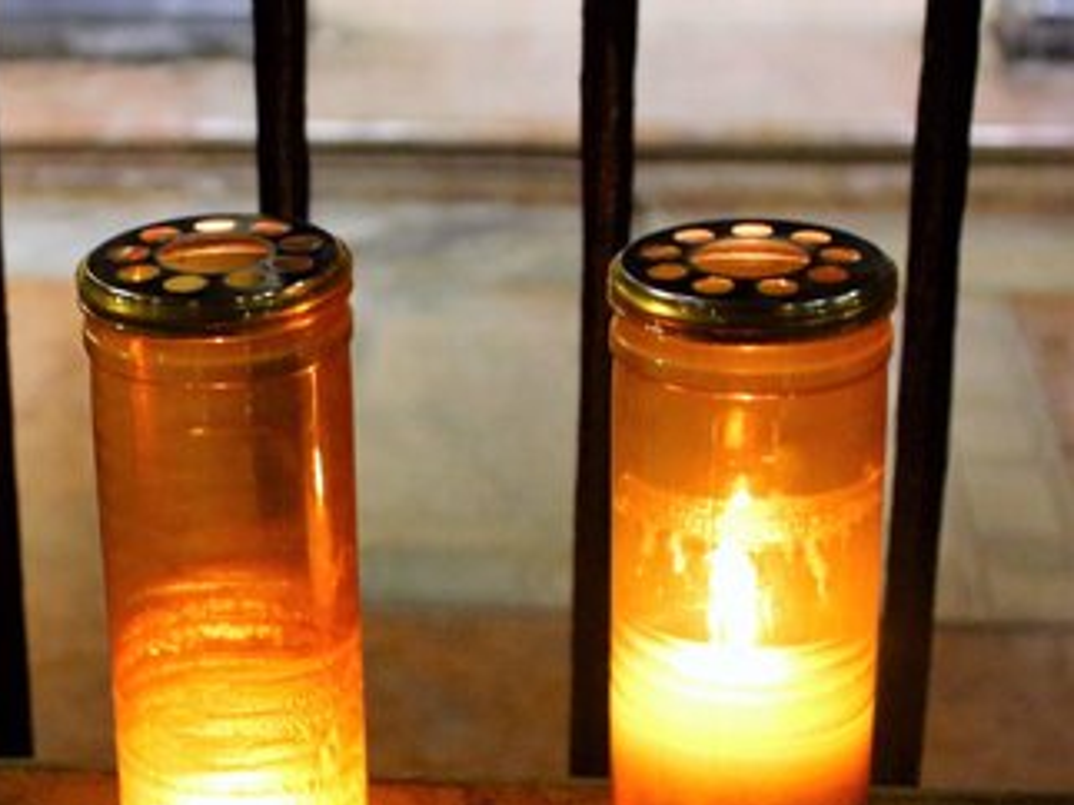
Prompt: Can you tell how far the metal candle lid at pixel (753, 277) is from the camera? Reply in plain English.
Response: Close to 890 mm.

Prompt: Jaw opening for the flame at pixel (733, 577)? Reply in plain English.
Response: About 12 mm.

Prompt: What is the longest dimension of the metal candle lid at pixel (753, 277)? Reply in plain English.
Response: Around 69 mm, longest side.

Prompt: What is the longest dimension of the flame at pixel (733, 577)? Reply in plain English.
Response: Somewhere around 40 mm.

